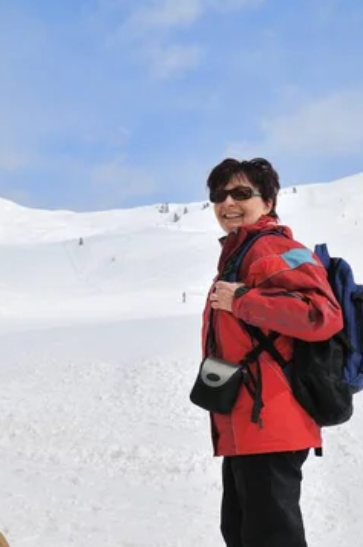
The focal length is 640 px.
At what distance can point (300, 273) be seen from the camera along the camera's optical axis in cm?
305

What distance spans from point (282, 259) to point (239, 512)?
4.55ft

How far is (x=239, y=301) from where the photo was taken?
10.0ft

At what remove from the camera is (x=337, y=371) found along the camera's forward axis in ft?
10.1

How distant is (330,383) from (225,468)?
0.81 meters

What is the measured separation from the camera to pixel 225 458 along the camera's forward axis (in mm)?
3403

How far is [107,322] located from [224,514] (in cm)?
2384

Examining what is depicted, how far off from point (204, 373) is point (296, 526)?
867 millimetres

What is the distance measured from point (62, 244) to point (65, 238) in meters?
8.79

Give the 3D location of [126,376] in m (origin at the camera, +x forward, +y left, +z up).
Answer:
(13.62, 1.18, -2.21)

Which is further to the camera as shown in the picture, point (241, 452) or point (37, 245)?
point (37, 245)

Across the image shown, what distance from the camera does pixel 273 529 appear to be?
3.07 metres

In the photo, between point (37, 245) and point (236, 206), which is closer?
point (236, 206)

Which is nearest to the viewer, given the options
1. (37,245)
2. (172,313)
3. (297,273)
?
(297,273)

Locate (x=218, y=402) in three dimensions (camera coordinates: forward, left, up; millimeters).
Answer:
(3138, -181, -634)

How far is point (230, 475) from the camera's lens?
11.2 ft

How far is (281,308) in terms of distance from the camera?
116 inches

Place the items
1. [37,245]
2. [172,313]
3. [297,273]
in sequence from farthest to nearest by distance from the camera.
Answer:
[37,245]
[172,313]
[297,273]

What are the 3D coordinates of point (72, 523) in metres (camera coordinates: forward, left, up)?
(6.19, 1.07, -2.48)

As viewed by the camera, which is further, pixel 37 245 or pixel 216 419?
pixel 37 245

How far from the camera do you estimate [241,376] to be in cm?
312

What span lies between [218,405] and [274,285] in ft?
2.12

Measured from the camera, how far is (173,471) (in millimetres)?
8101
